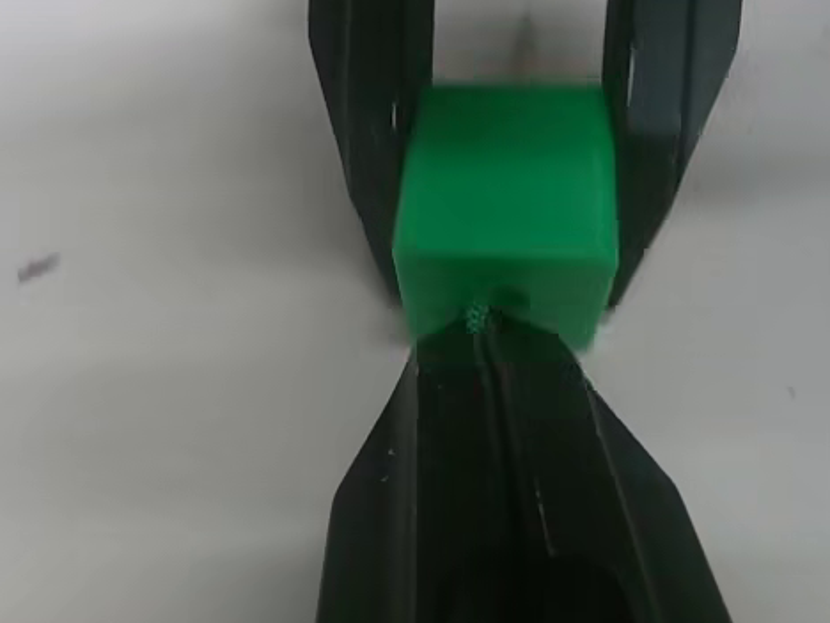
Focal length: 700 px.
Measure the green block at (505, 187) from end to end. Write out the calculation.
True span ≈ 3.2 cm
Edges: (505, 86), (505, 311)
Span in pixels = 311 - 86 = 225 px
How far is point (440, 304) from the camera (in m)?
0.09
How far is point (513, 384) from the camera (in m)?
0.08
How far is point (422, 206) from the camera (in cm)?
8.9
